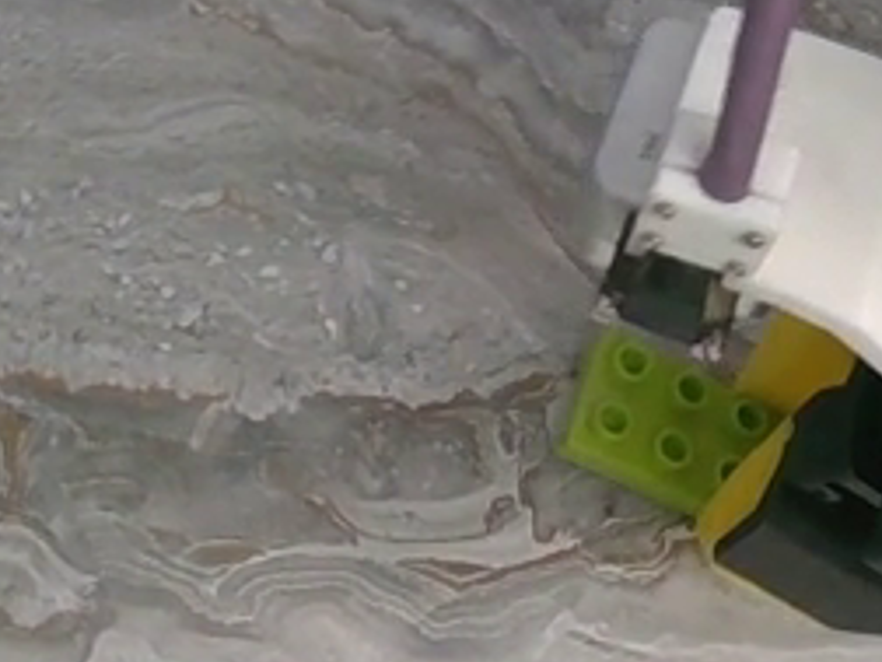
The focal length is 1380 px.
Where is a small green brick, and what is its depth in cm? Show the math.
Position in the image: (656, 429)
Edges: (631, 488), (692, 366)
Size in pixels = √((692 − 631)² + (488 − 366)²) = 136 px
Physical size ≈ 3.4 cm
Depth = focal length × physical size ÷ size in pixels = 1380 × 3.4 ÷ 136 = 34.5 cm
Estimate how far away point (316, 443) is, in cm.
31.4
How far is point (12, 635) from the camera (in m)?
0.282
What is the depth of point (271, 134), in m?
0.333
